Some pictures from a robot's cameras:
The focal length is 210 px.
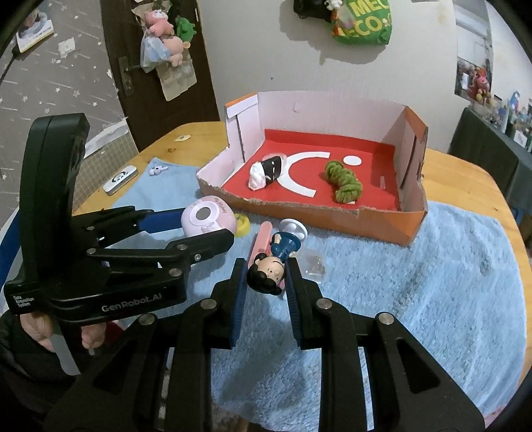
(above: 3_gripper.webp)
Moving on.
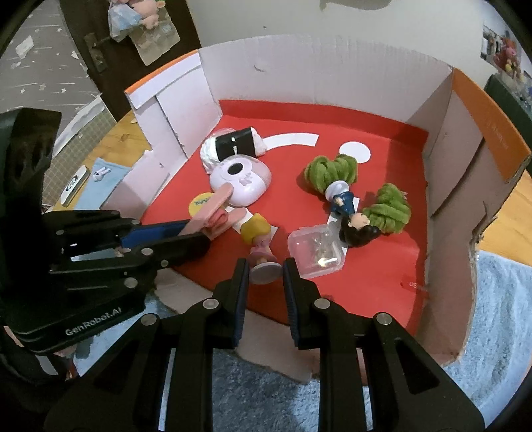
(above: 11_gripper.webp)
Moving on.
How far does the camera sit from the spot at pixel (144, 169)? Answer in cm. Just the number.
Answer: 18.3
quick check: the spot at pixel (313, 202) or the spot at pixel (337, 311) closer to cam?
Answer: spot at pixel (337, 311)
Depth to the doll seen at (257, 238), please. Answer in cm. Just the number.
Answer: 13.3
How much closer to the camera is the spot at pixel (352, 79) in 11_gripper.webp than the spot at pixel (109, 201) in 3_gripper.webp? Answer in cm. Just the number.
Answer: 20.7
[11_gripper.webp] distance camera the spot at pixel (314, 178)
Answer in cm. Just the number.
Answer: 15.2
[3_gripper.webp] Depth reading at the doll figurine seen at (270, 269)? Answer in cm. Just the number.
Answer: 10.8
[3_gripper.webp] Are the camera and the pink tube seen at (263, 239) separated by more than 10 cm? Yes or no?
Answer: Yes.
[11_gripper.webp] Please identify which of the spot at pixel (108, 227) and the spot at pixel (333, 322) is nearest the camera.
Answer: spot at pixel (333, 322)
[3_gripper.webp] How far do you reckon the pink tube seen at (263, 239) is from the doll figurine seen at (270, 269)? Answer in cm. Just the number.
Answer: 9.3
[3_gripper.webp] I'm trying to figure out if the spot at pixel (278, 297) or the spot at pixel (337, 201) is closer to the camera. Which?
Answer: spot at pixel (278, 297)
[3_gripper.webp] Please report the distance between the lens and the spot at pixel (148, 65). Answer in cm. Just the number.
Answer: 82.7
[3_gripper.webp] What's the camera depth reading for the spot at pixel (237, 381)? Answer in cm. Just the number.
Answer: 12.3
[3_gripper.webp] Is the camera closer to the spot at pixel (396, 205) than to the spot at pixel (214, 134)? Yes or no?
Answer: Yes.
